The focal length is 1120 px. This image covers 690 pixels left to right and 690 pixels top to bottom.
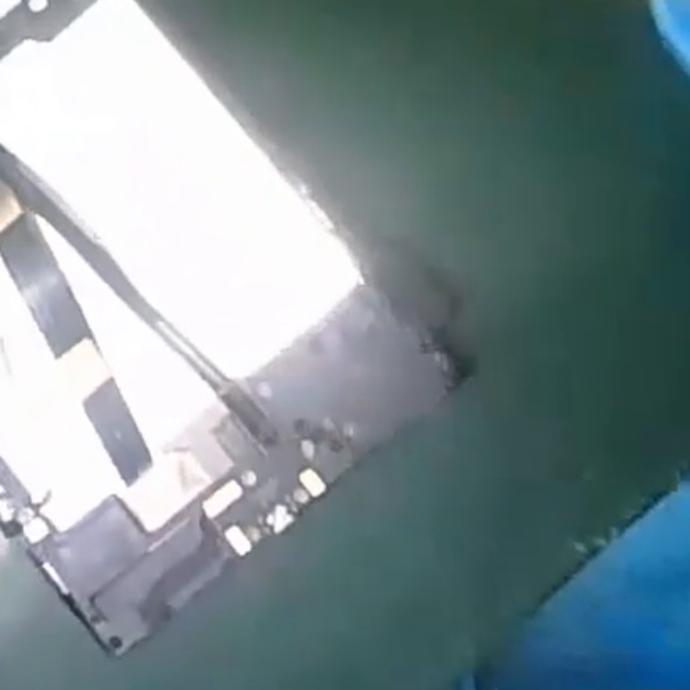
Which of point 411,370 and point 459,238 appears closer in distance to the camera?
point 411,370

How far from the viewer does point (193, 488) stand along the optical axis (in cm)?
37.4

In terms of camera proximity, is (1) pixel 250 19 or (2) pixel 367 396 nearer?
(2) pixel 367 396

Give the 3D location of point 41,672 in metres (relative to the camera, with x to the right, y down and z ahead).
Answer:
(-0.113, 0.121, 0.424)

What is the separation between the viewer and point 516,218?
1.343 ft

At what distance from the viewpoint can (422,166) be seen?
418 millimetres

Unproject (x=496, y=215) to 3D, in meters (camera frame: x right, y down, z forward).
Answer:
(0.055, -0.048, 0.413)

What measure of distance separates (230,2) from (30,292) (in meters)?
0.133

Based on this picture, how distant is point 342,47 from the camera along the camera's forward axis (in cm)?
41.0

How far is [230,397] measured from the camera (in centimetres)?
37.0

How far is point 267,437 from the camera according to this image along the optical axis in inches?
14.60

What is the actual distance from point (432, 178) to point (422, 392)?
0.094 m

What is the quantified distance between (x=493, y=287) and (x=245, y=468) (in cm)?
11.5

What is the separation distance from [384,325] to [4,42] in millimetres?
162

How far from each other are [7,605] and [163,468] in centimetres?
9.9

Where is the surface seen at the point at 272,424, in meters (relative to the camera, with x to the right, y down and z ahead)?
(-0.024, 0.026, 0.370)

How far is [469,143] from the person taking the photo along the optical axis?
1.344 feet

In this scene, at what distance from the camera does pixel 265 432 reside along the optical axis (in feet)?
1.216

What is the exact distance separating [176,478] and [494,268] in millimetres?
138

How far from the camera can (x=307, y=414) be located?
1.215 ft
